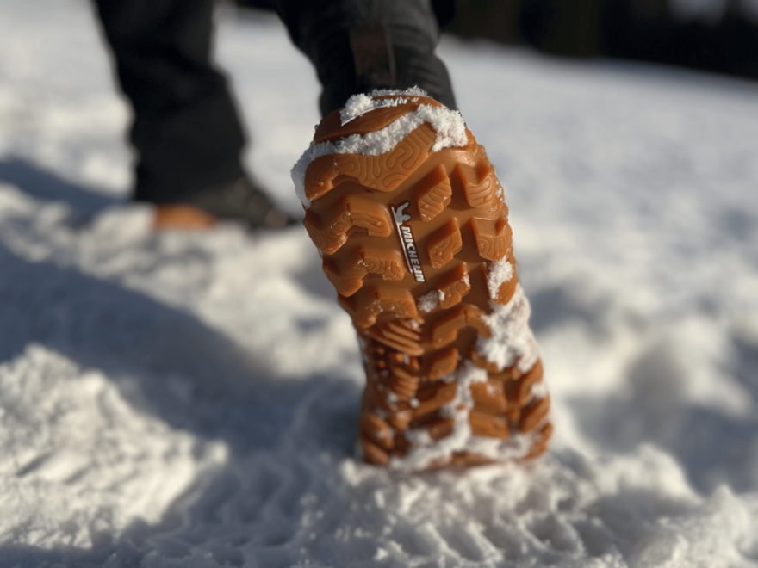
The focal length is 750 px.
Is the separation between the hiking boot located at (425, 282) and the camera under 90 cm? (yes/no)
yes

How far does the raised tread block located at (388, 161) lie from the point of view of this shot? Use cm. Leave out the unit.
42.5

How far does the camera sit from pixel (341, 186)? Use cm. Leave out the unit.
43.8

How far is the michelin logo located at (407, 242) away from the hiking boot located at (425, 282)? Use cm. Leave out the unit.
3.4

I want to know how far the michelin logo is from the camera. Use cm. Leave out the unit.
45.4

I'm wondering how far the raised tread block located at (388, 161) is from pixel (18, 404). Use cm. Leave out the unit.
33.5

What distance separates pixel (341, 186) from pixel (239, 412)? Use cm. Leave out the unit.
24.6

